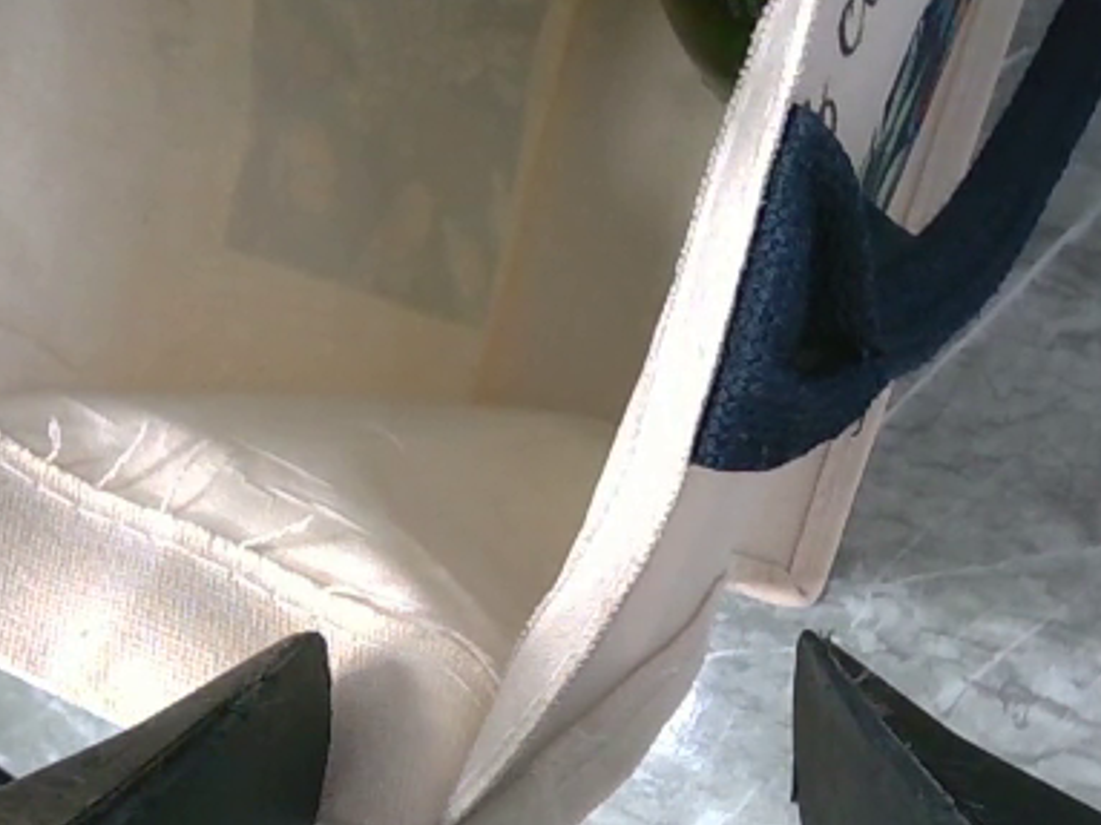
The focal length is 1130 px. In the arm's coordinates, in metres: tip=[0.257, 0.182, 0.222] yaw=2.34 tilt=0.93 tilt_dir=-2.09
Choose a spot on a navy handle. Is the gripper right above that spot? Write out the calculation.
Navy handle: at (846, 303)
Spot straight below the gripper: (826, 584)
Gap right in the picture ~ 0.040 m
Gap up in the picture ~ 0.041 m
Picture right, in the arm's axes = (cos(yaw), sin(yaw)) = (cos(2.34), sin(2.34)) = (-0.696, 0.718)
Picture up, in the arm's axes = (-sin(yaw), cos(yaw)) = (-0.718, -0.696)
Move = gap right * picture right + gap up * picture up = 0.040 * (-0.696, 0.718) + 0.041 * (-0.718, -0.696) = (-0.057, 0.000) m
Goal = tip + move = (0.257, 0.182) + (-0.057, 0.000) = (0.200, 0.182) m
Distance to move = sqrt((-0.057)**2 + 0.000**2) = 0.057 m
Lined up (within 0.02 m)? 0.057 >= 0.02, so no
